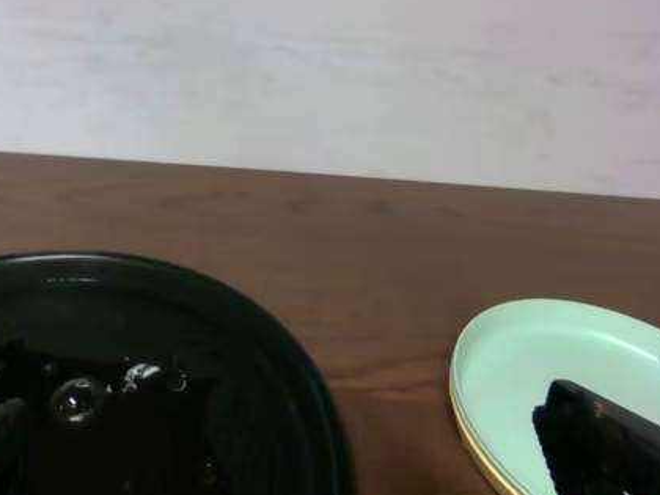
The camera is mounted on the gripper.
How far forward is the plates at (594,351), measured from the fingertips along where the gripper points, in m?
0.214 m
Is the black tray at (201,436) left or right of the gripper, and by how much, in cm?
4.2 cm to the left
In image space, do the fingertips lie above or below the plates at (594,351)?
below
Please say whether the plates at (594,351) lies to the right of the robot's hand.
yes
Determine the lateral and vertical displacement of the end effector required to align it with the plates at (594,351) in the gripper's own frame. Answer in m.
0.216 m to the right and 0.137 m down
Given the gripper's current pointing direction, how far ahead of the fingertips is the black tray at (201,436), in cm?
14.5 cm
